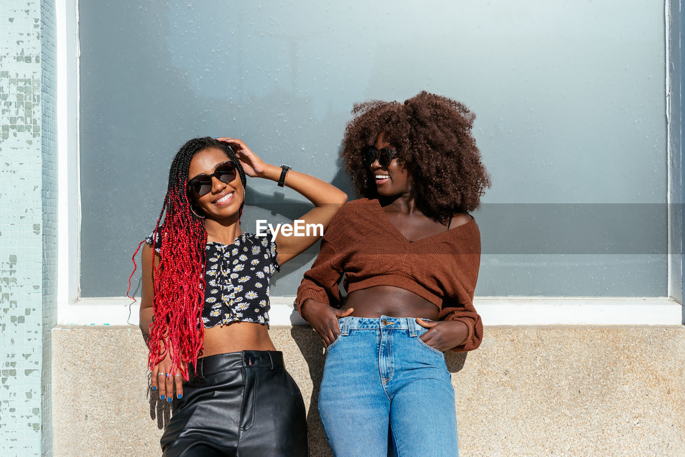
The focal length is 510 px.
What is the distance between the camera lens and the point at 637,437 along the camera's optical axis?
3.13 meters

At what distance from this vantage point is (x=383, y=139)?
2885 mm

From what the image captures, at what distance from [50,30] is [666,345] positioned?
4.27 metres

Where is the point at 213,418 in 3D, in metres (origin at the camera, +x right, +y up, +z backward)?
(-0.63, -0.93, -2.50)

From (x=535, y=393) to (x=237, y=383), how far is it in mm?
1804

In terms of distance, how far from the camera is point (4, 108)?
116 inches

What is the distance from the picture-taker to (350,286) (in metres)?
2.73

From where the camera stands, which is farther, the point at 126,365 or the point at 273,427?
the point at 126,365

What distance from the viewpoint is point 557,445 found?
311cm

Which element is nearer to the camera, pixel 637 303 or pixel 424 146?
pixel 424 146

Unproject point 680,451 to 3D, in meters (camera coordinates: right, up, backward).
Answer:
(2.09, -1.38, -3.16)

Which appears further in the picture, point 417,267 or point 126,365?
point 126,365

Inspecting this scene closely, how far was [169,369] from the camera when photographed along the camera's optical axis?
2.64m

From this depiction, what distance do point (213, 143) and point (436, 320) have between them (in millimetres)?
1568

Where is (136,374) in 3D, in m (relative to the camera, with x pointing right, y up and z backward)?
(-1.25, -0.88, -3.10)

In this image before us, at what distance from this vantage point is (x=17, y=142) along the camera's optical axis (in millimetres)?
2965

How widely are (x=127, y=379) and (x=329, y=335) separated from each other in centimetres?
139

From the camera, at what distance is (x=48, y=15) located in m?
3.12

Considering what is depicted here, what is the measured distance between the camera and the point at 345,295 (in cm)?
334

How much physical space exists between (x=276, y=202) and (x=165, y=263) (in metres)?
0.92

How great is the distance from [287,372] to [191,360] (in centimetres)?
60
